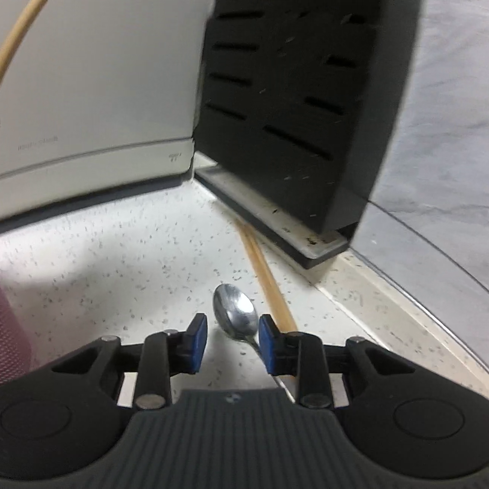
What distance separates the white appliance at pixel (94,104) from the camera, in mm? 231 millimetres.
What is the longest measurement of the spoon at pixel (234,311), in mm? I make the spoon at pixel (234,311) about 53 millimetres.
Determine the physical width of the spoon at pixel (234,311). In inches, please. Around 1.1 inches, I'd say.
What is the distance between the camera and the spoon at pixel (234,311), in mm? I'd estimate 191 millimetres.
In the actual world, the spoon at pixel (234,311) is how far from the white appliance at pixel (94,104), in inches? Roughly 9.5 inches in a straight line.
